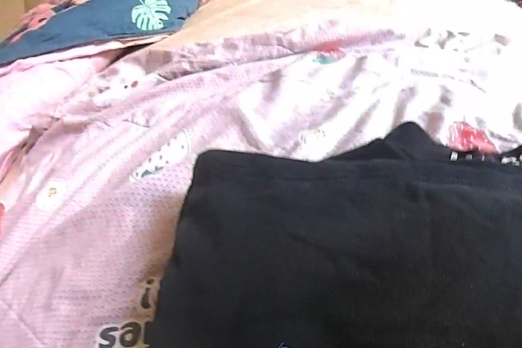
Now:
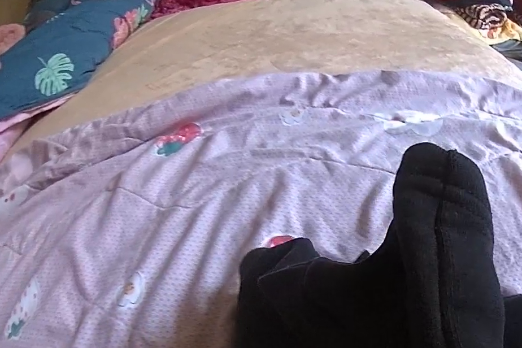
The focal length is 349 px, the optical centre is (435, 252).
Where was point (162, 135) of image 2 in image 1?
[313, 51]
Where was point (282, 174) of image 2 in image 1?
[443, 86]
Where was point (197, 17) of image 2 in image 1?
out of view
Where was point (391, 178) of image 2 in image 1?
out of view
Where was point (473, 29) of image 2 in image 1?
out of view
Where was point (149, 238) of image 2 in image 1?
[331, 109]
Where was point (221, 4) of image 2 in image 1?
out of view
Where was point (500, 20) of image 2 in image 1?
out of view
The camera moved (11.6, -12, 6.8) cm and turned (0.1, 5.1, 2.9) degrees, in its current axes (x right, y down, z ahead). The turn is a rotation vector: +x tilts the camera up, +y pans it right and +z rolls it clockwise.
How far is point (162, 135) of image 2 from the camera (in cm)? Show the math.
Same point in image 1: (313, 51)
Lens distortion: too large to triangulate
Depth by eye ~ 30.6 cm
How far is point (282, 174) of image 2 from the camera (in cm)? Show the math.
Same point in image 1: (443, 86)
Lens distortion: too large to triangulate
Depth by eye ~ 31.4 cm
